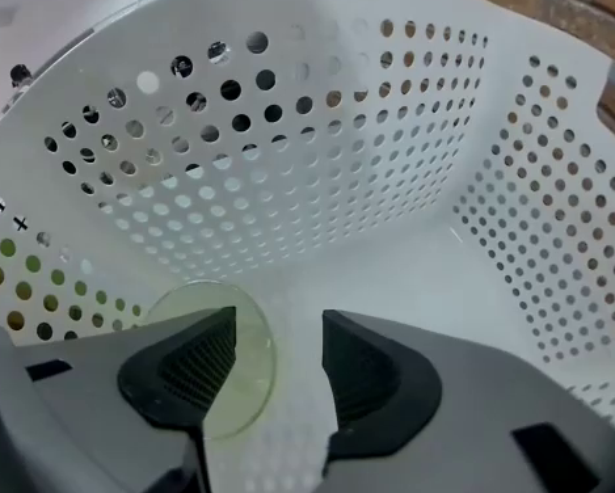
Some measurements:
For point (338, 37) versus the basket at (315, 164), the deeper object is the basket at (315, 164).
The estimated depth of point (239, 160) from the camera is 3.7 inches.
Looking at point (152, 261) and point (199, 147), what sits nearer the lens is point (199, 147).
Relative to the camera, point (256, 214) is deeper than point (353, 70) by 2.3 inches.
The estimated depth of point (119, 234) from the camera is 3.8 inches.
